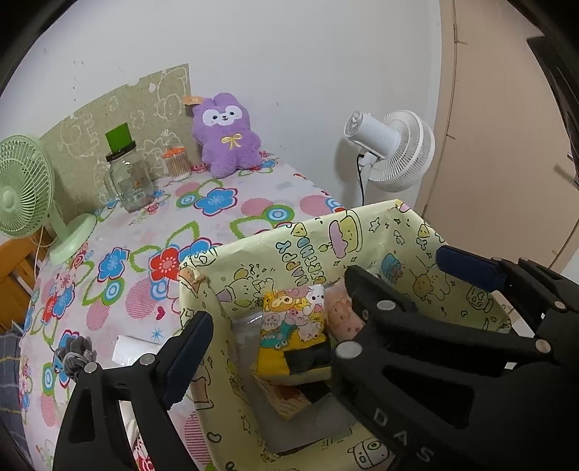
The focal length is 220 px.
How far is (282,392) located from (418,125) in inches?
26.90

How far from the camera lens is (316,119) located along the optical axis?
606mm

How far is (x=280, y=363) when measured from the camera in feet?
0.444

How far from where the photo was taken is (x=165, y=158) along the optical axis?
1.246 ft

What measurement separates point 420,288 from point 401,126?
0.595m

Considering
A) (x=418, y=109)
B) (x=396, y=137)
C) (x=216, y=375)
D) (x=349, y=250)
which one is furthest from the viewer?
(x=418, y=109)

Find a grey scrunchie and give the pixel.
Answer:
(76, 357)

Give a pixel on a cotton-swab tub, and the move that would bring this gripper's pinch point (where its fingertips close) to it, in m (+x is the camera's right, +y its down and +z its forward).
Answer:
(177, 163), offset (-0.258, -0.238, 0.298)

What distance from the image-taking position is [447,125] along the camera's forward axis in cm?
72.0

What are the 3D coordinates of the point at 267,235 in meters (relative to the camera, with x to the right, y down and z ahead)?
(-0.017, -0.012, 0.155)

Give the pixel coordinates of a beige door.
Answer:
(507, 145)

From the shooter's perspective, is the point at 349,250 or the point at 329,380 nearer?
the point at 329,380

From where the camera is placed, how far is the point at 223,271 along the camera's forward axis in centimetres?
15.5

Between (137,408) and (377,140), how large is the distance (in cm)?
68.5

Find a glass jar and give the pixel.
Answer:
(129, 177)

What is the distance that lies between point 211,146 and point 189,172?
0.337 ft

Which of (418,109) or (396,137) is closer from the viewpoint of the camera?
(396,137)

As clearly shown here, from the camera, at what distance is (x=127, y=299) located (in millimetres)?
233

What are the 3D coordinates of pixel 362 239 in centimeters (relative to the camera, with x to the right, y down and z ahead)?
(6.2, -1.2, 18.9)

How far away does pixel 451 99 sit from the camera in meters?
0.622

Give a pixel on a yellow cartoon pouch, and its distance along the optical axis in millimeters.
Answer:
[290, 333], 150 millimeters

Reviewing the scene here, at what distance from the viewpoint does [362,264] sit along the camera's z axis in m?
0.213

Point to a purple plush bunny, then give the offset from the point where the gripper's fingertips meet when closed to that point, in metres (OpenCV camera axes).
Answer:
(226,136), offset (-0.136, -0.280, 0.276)
